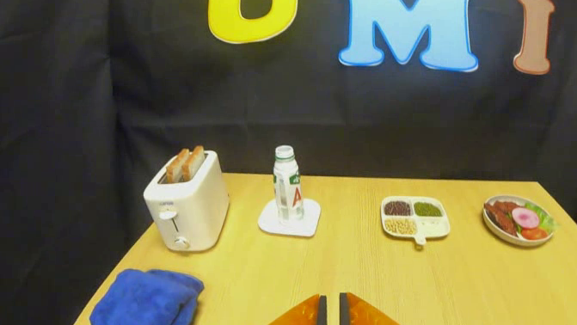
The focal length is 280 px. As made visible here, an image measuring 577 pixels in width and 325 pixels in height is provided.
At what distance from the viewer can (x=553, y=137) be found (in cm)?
62.1

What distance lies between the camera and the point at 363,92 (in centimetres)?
70.7

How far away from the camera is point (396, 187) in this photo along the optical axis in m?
0.761

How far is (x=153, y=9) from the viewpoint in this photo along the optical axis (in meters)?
0.665

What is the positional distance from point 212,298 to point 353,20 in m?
0.763

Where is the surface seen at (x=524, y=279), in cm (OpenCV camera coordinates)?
(45.4, 26.0, 36.1)

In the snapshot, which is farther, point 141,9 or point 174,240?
point 141,9

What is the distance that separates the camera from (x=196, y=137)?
2.799 feet

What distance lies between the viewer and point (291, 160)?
0.562 m

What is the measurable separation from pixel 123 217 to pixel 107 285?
50.3 cm

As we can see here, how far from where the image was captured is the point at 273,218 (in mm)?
632

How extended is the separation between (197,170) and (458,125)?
69.5 centimetres

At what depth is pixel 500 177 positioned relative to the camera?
0.742m

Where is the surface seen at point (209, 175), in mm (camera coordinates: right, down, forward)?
(-161, 28, 555)

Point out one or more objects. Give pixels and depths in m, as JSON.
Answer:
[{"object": "divided dish", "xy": [416, 217], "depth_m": 0.597}, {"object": "white toaster", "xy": [187, 206], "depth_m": 0.485}, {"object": "wooden table", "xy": [451, 287], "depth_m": 0.393}, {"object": "bottle", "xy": [287, 185], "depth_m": 0.564}, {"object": "folded blue cloth", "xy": [148, 310], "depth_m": 0.330}]

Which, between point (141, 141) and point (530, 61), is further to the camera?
point (141, 141)

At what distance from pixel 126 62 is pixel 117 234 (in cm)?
65.3
